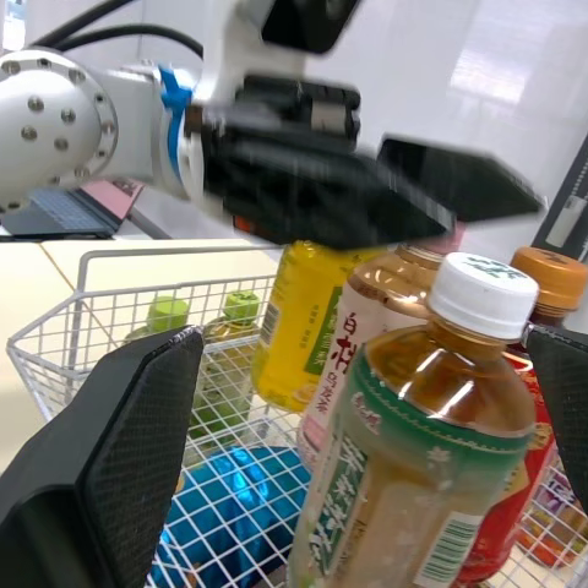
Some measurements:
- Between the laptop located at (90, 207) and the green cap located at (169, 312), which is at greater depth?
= laptop
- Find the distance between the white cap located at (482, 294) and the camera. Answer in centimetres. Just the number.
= 12.8
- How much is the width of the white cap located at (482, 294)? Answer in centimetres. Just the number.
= 2.7
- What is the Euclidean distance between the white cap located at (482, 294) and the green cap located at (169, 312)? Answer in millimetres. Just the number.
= 288
